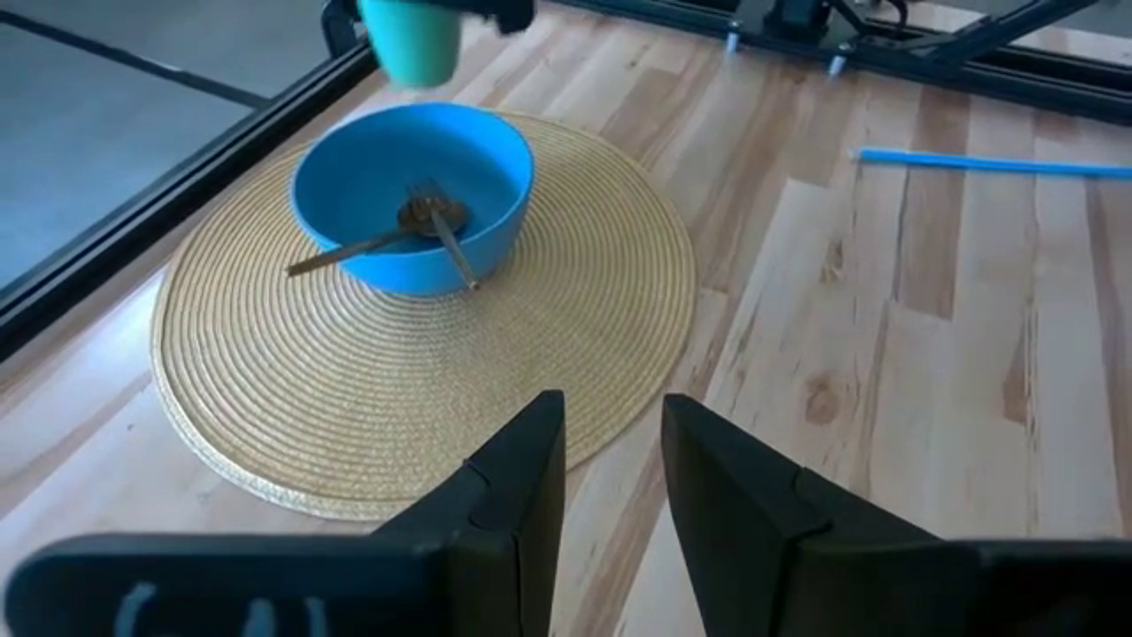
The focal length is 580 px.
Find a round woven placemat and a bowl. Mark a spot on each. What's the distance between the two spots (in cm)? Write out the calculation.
Round woven placemat: at (340, 386), depth ~ 35.8 cm
Bowl: at (411, 144), depth ~ 42.4 cm
Gap across the image ~ 17.4 cm
Depth gap = 42.4 - 35.8 = 6.6 cm
Distance = sqrt(gap across the image**2 + depth gap**2) = sqrt(17.4**2 + 6.6**2) = 18.6 cm
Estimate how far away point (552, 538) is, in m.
0.086
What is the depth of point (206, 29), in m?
2.434
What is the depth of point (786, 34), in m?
0.600
